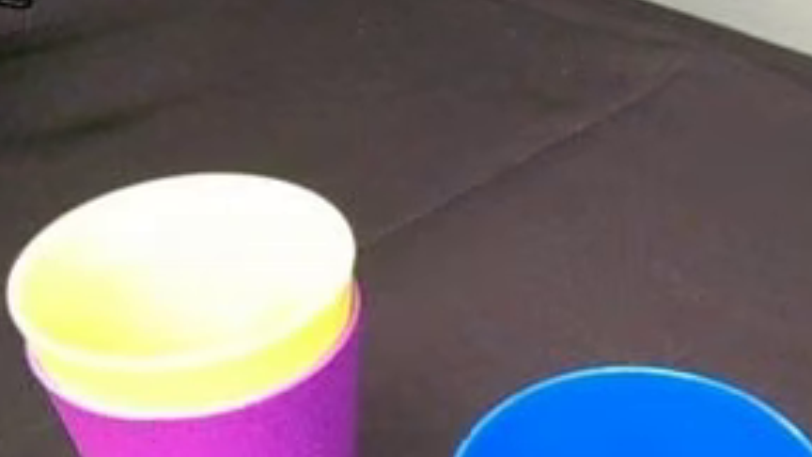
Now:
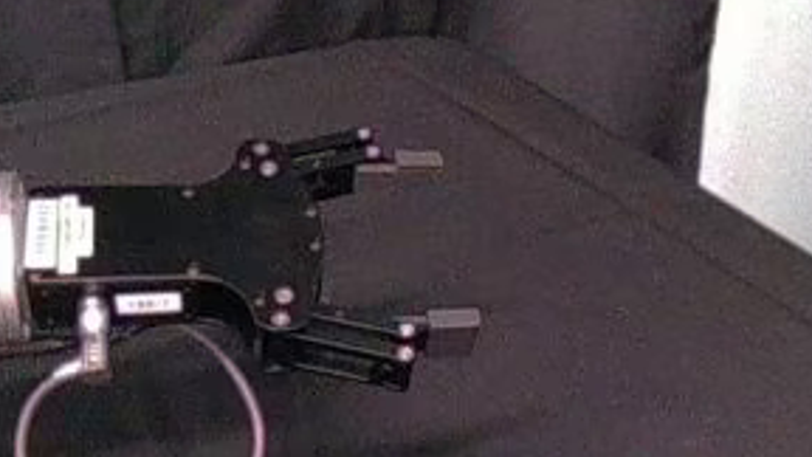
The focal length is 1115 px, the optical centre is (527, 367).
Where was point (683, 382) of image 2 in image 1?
[357, 47]
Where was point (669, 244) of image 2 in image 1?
out of view
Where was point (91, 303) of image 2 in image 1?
out of view
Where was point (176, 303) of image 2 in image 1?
out of view
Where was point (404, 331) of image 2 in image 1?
out of view
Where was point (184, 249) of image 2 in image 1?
out of view
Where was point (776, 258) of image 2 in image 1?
out of view
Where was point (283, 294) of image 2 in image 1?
out of view
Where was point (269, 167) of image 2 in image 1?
out of view
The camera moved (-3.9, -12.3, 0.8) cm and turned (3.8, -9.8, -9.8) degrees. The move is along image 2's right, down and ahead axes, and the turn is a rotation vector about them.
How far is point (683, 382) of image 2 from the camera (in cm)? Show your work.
Match in image 1: (357, 47)
Lens distortion: small
Corrected for the turn = (357, 47) rotated by (-3.8, 9.8, 9.8) degrees = (599, 120)
Disparity in y = 120 - 382 = -262 px
Pixels from centre = 120 - 367 = -247 px
Depth = (focal length · move down - pixels from centre · move ahead) / disparity = (1115 · (-12.3) - (-247) · 0.8) / (-262) = (-13714.5 - (-197.6)) / (-262) = -13516.9 / (-262) = 51.6 cm
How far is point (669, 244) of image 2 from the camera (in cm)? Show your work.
Match in image 1: out of view, so can't triangulate
Depth by eye ≈ 61.3 cm
